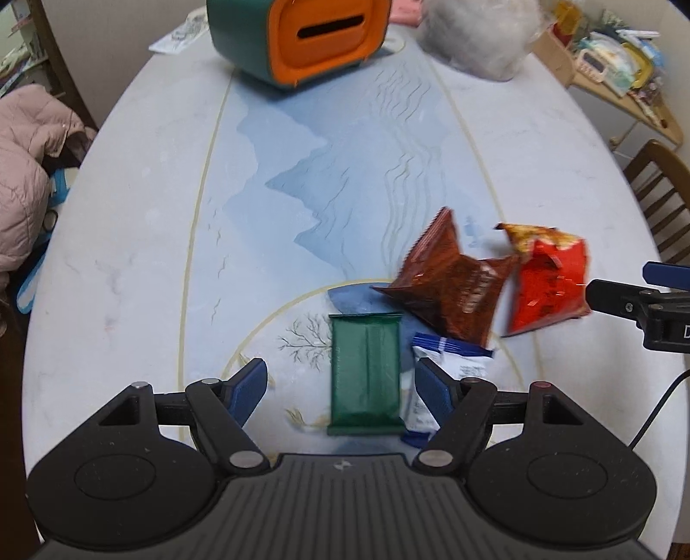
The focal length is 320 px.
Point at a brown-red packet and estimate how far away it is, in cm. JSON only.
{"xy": [449, 288], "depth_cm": 20.9}
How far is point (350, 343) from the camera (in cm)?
22.6
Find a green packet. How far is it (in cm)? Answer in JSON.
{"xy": [365, 358], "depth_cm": 22.2}
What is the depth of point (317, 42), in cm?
28.9
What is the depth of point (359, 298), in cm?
24.9
